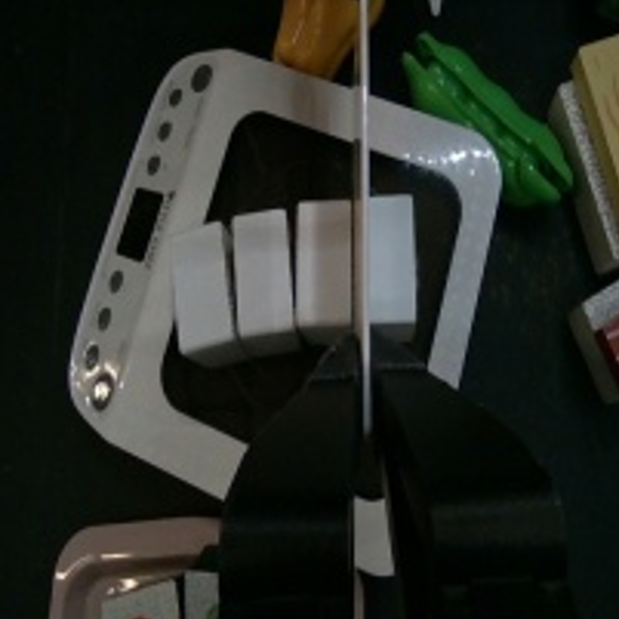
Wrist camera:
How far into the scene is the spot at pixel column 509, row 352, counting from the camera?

24 cm.

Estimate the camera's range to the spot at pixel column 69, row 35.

31 cm.

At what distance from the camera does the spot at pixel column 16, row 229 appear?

29 cm.

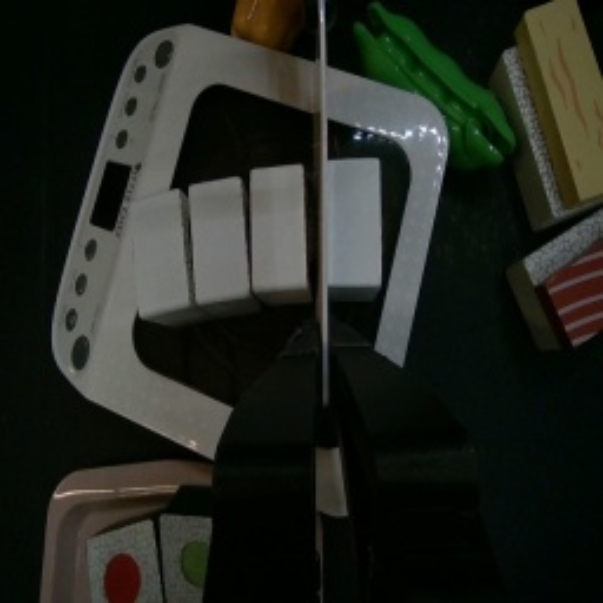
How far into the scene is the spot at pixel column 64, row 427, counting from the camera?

21 cm.

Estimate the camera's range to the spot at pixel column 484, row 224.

21 cm.

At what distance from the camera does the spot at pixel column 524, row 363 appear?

20 cm.

